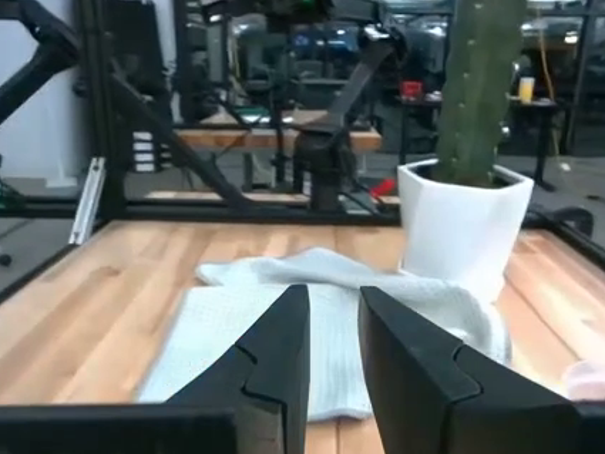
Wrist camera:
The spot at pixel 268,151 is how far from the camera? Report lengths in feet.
6 feet

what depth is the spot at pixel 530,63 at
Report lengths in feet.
15 feet

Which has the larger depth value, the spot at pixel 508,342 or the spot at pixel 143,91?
the spot at pixel 143,91

